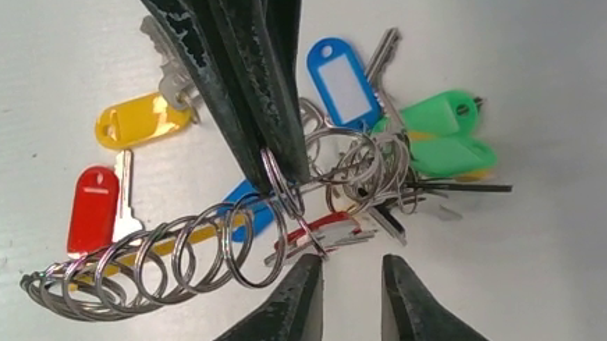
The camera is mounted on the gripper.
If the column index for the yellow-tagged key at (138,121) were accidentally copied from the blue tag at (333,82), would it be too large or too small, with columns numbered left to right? too large
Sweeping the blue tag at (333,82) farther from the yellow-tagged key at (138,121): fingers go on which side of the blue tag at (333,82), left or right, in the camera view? left
